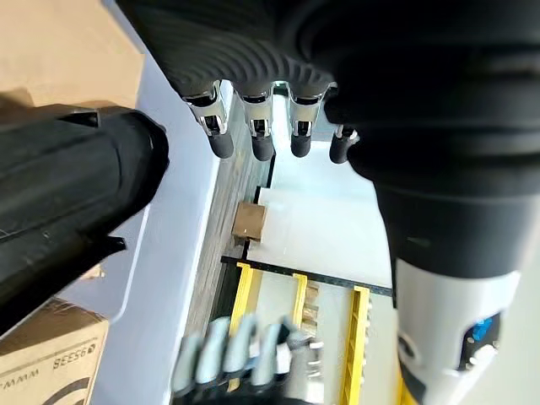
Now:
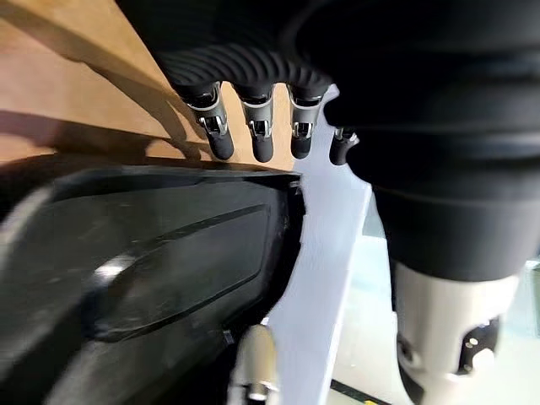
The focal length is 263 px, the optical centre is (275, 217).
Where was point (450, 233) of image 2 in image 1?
on the gripper
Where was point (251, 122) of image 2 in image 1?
on the gripper
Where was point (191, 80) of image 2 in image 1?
on the gripper
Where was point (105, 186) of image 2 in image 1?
out of view
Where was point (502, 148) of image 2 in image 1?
on the gripper
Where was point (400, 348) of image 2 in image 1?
on the gripper
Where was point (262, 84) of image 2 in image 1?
on the gripper
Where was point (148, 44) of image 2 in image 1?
on the gripper
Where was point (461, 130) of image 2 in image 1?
on the gripper
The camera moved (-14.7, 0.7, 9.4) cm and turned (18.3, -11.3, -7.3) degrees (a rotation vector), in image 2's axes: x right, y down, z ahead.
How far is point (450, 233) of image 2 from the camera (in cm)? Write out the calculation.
In image 1: it moves with the camera, so can't triangulate
Depth ≈ 5.7 cm
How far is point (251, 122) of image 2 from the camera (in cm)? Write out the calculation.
In image 1: it moves with the camera, so can't triangulate
Depth ≈ 14.7 cm
